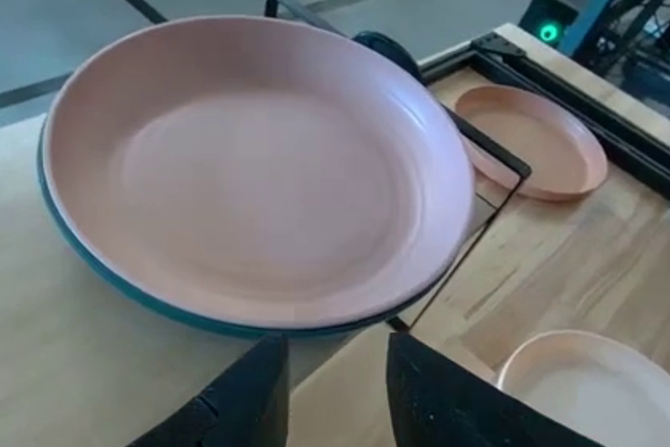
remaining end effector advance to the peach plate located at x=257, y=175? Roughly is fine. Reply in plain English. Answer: Around 175 mm forward.
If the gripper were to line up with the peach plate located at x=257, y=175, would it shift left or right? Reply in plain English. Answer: Going by the photo, left.
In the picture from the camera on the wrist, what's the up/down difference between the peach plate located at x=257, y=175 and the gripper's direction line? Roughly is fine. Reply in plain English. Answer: 8 mm up.
